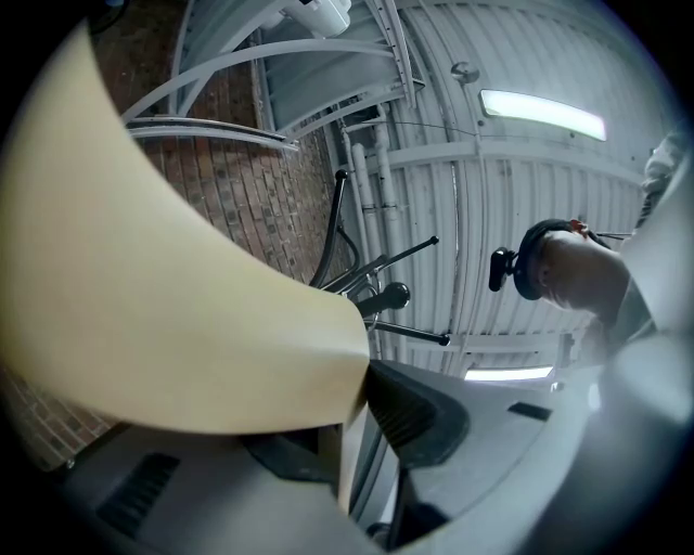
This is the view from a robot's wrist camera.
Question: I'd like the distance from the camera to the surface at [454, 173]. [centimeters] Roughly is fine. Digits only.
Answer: 115

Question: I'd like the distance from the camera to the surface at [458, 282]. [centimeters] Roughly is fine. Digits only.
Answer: 152

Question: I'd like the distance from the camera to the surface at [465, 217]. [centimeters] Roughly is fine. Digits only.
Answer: 125

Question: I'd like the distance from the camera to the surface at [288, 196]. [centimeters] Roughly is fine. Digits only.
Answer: 80

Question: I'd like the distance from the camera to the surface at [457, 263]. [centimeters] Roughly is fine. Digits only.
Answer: 148

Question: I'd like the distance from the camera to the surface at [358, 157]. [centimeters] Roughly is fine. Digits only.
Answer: 103

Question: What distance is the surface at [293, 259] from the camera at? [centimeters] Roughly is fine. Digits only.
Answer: 85

